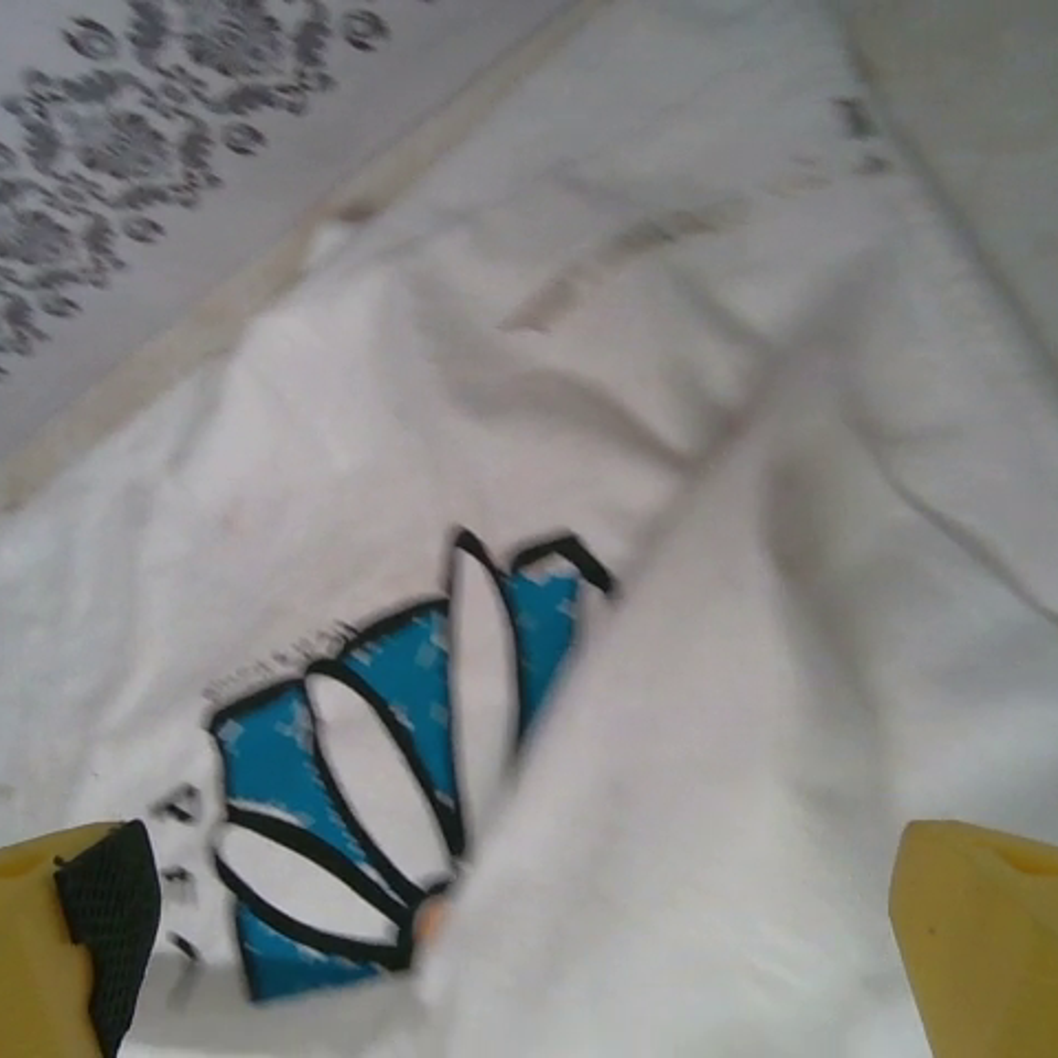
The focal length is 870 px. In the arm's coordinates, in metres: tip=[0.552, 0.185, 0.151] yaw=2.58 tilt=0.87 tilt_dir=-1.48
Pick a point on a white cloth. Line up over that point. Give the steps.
White cloth: pixel (902, 607)
Going straight down, the gripper lands at: (856, 782)
Gap right in the image ≈ 0.014 m
Gap up in the image ≈ 0.040 m
Image right, in the arm's axes = (cos(yaw), sin(yaw)) = (cos(2.58), sin(2.58)) = (-0.846, 0.533)
Image up, in the arm's axes = (-sin(yaw), cos(yaw)) = (-0.533, -0.846)
Move = gap right × image right + gap up × image up = 0.014 × (-0.846, 0.533) + 0.040 × (-0.533, -0.846) = (-0.033, -0.026) m
Target = tip + move = (0.552, 0.185) + (-0.033, -0.026) = (0.519, 0.159) m
Distance to move = √((-0.033)² + (-0.026)²) = 0.042 m
Lined up before the move (within 0.02 m)? 0.042 ≥ 0.02, so no
